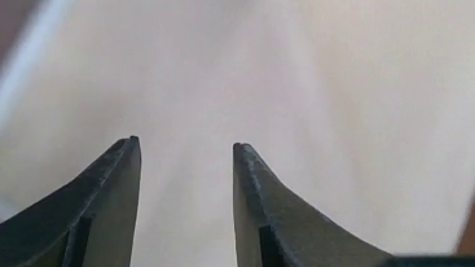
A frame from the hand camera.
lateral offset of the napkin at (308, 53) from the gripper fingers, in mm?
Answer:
Should be 57 millimeters right.
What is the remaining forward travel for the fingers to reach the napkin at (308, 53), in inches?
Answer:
I'd say 3.7 inches.
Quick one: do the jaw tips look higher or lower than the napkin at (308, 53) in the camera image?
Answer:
In the camera image, the jaw tips appear lower than the napkin at (308, 53).
